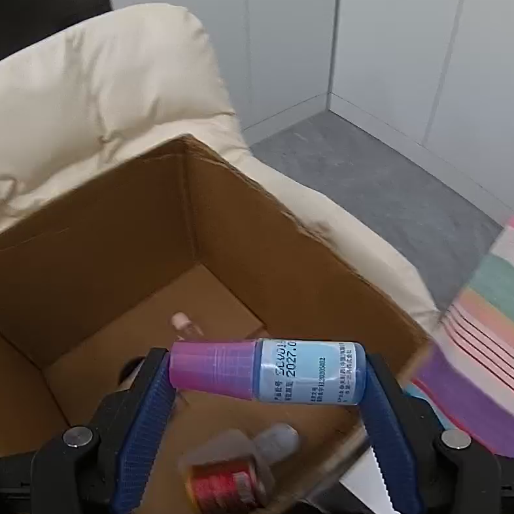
Input: Compared to 3 centimeters, is the pink cap wider? Return a boolean.
Output: false
Input: Taking depth into account, what's the distance between the pink cap at x=207, y=367 and the cardboard box at x=72, y=293?
Output: The distance is about 35.3 centimeters.
Input: Work out how far the cardboard box is from the camera's viewpoint.
Output: 40.9 centimeters.
